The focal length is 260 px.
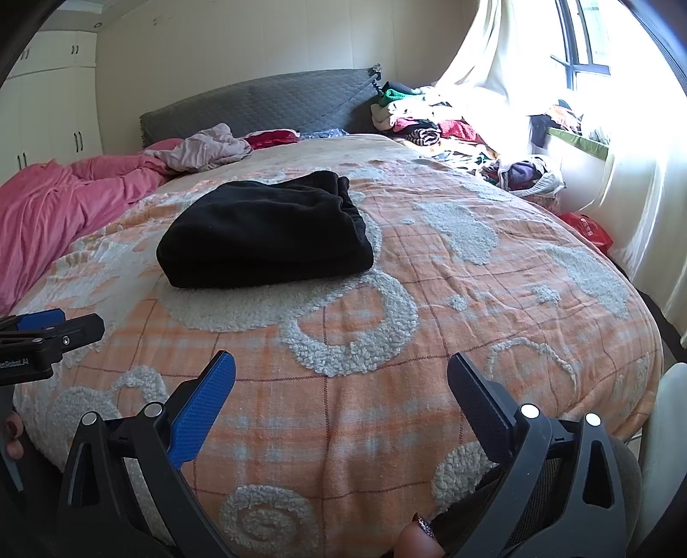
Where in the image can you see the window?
(592, 47)

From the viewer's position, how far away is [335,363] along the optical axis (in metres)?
0.160

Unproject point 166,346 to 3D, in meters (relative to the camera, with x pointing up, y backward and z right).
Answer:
(-0.050, -0.169, -0.136)

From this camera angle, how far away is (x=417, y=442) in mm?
117

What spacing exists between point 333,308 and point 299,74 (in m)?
2.323

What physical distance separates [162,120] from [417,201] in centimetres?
245.1

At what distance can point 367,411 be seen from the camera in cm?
13.4

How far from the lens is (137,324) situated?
0.184m

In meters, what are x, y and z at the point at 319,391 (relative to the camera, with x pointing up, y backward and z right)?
(-0.065, -0.146, -0.013)

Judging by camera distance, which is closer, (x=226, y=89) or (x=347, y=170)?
(x=347, y=170)

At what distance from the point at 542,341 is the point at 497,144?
182.3 centimetres

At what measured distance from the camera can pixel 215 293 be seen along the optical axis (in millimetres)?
214

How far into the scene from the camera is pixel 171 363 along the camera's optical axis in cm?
15.7

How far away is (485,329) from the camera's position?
16.1cm

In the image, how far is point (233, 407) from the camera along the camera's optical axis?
138 mm

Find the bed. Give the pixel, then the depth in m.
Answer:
(386, 300), 0.197 m

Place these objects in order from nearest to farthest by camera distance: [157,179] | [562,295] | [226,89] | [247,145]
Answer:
1. [562,295]
2. [157,179]
3. [247,145]
4. [226,89]

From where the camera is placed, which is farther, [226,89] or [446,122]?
[226,89]

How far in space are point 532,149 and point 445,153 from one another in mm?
673
